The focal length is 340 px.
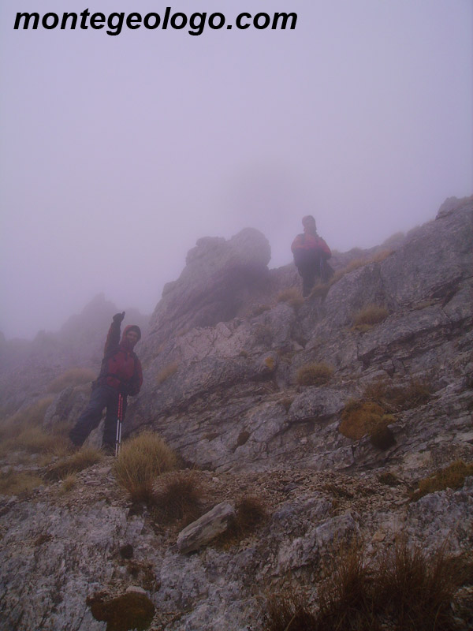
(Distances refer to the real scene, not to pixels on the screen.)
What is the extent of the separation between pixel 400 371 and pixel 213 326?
11.5 metres

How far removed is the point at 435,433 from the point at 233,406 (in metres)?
5.74

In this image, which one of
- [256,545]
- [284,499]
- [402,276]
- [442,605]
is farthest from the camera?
[402,276]

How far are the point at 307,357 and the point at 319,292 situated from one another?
14.9 ft

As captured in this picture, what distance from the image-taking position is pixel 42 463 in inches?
380

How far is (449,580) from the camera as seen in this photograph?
3.02 meters

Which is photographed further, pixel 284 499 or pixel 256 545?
pixel 284 499

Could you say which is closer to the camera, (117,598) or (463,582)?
(463,582)

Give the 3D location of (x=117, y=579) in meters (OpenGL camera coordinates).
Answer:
(-1.69, -3.77, -4.87)

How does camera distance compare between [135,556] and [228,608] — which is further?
[135,556]

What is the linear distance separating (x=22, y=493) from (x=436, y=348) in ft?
34.5

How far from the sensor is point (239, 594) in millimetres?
4262

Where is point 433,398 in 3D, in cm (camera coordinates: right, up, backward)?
(432, -182, -745)

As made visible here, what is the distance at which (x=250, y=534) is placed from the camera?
514 centimetres

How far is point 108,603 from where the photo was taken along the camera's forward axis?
14.4 feet

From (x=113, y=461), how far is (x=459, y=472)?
286 inches

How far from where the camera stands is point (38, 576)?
16.4 ft

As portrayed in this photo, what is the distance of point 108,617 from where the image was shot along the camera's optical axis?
4234mm

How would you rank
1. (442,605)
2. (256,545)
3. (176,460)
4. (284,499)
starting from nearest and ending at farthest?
(442,605) → (256,545) → (284,499) → (176,460)

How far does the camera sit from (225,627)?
376 centimetres

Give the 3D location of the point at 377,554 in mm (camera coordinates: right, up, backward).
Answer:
(1635, -2771, -3959)

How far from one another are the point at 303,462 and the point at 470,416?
10.7ft

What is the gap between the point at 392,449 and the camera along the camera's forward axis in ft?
21.3
